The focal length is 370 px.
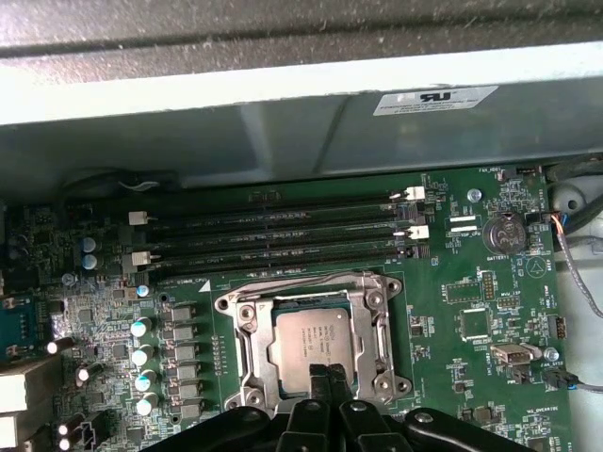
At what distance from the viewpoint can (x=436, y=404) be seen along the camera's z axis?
20.8 centimetres

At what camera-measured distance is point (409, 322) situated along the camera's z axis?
0.683ft

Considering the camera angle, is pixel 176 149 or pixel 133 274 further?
pixel 133 274

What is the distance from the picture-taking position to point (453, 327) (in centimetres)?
20.9

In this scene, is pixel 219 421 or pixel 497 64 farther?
pixel 219 421

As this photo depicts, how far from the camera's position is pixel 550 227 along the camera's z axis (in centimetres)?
21.4

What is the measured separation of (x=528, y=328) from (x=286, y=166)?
0.544 ft

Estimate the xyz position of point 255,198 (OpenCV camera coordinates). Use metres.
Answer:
(-0.025, -0.018, 0.206)

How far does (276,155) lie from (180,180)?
68mm

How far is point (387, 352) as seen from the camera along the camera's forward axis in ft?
0.66

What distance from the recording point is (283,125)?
0.380 feet

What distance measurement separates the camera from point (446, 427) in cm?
9.9

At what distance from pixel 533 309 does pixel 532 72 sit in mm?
192

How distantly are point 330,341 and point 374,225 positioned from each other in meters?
0.07

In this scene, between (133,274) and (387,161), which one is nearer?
(387,161)

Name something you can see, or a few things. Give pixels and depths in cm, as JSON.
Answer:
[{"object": "cpu", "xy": [312, 350], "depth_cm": 19.7}]

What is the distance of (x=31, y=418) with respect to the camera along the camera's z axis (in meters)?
0.18

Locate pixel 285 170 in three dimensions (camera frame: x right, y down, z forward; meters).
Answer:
(-0.008, -0.029, 0.182)
